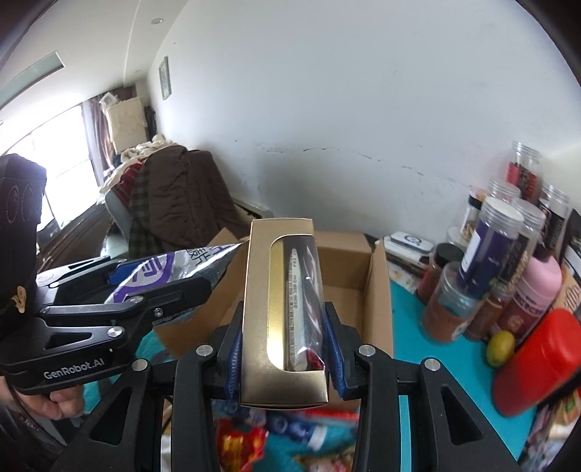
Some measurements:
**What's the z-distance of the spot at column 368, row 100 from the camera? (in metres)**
Depth: 0.391 metres.

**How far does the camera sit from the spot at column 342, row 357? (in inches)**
Around 3.0 inches.

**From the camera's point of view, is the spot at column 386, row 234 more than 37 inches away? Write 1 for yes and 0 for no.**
0

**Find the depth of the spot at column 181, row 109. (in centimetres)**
126.0 centimetres.

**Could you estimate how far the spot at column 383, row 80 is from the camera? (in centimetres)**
It's about 33.8 centimetres away.

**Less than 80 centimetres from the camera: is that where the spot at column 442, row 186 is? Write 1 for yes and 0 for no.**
1

